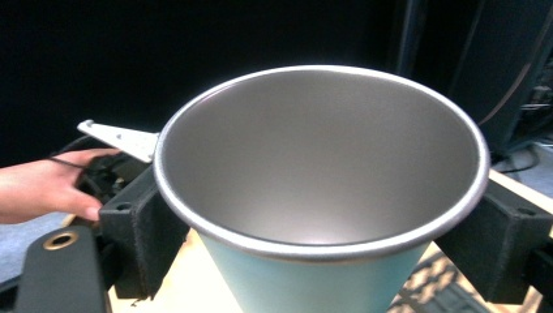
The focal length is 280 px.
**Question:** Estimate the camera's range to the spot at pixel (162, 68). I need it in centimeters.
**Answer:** About 96.2 centimeters.

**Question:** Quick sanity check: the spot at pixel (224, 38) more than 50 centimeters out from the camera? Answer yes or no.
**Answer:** Yes.

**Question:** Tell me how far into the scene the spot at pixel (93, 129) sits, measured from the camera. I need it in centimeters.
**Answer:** About 28.5 centimeters.

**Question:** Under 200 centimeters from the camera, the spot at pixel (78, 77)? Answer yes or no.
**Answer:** Yes.

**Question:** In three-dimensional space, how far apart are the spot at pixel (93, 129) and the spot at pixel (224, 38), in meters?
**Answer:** About 0.828 meters.

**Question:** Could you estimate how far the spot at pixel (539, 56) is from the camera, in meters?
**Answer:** About 1.041 meters.

